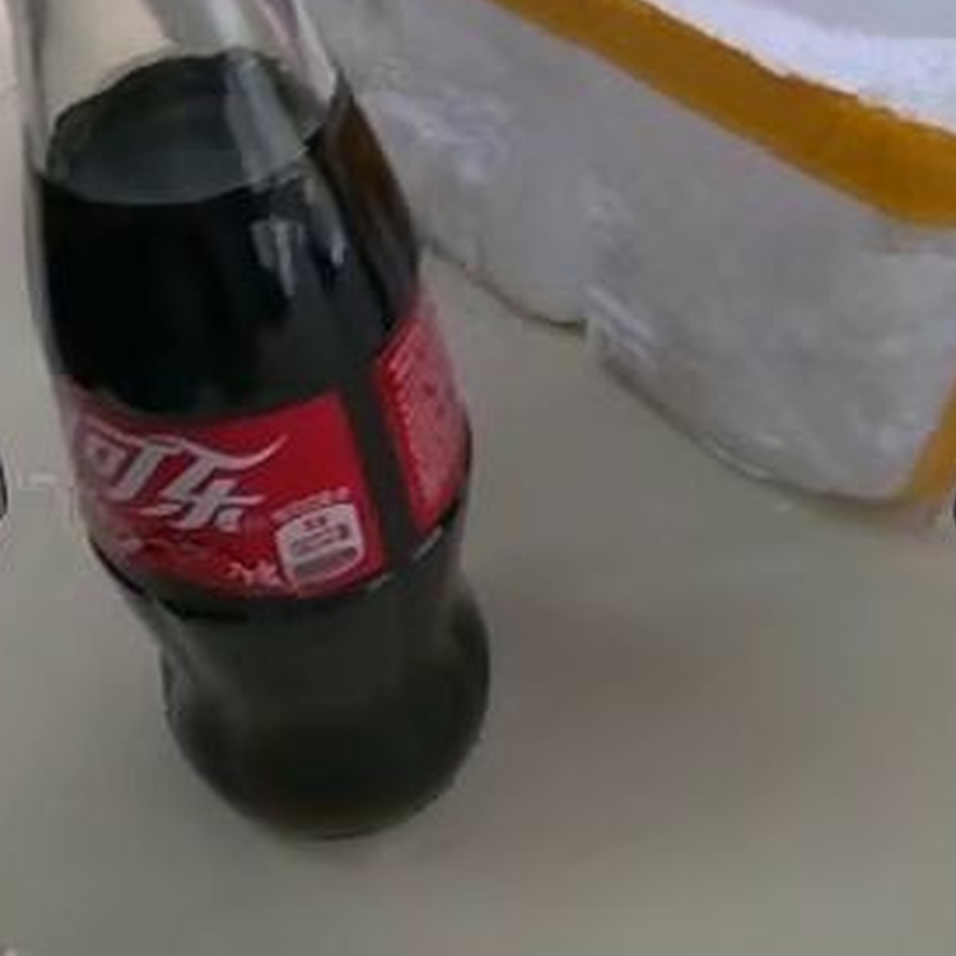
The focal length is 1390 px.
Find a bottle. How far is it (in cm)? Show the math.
Pixel: (232, 309)
Endpoints: (32, 295), (400, 193)
Size in pixels = √((400 - 32)² + (295 - 193)²) = 382 px
Physical size ≈ 4.5 cm
Depth = focal length · physical size / size in pixels = 1390 · 4.5 / 382 = 16.4 cm
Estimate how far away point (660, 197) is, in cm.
22.8
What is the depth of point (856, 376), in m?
0.22
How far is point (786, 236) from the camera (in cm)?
20.8
